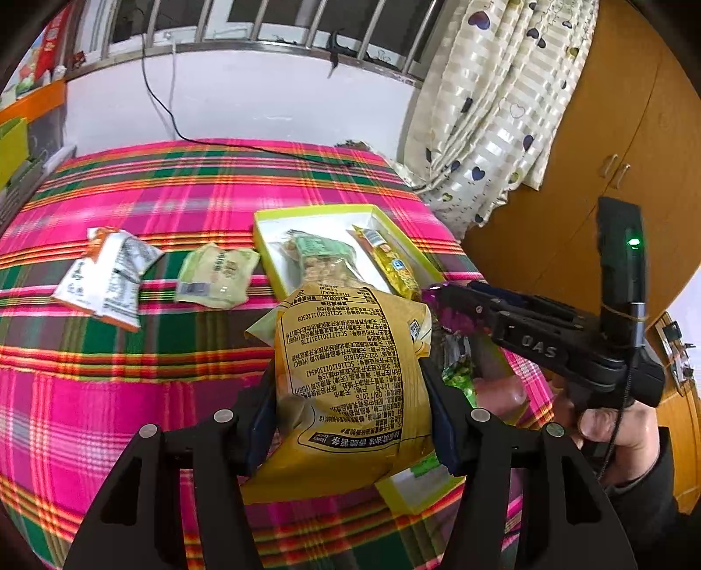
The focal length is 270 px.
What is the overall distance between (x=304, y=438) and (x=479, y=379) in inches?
7.72

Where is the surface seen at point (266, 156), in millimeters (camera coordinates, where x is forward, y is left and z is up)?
(419, 146, 245)

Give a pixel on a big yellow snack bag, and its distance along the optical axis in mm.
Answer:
(351, 377), 79 mm

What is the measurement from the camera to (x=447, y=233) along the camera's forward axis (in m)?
0.408

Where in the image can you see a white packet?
(110,276)

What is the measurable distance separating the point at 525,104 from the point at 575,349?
2.808 ft

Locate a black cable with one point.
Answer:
(263, 149)

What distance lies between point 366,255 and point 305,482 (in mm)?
251

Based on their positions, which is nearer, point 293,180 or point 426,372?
point 426,372

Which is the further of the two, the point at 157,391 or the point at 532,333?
the point at 157,391

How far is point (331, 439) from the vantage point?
0.231 feet

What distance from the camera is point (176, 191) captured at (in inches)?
11.39

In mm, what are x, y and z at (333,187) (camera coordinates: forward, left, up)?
(397, 24, 167)

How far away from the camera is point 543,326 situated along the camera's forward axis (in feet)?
0.380

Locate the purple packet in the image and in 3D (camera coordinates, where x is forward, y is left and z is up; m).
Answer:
[454, 314], at (0.196, -0.081, -0.015)

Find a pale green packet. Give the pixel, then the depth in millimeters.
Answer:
(215, 276), 200 millimeters

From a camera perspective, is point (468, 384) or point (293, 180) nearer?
point (468, 384)

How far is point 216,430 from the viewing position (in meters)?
0.066

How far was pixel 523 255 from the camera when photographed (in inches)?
33.02

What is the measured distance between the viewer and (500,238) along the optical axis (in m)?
0.912

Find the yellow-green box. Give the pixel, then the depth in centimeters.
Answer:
[307,213], 27.4 centimeters

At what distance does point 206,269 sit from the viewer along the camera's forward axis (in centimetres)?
20.2

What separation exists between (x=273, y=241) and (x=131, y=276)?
0.440 ft
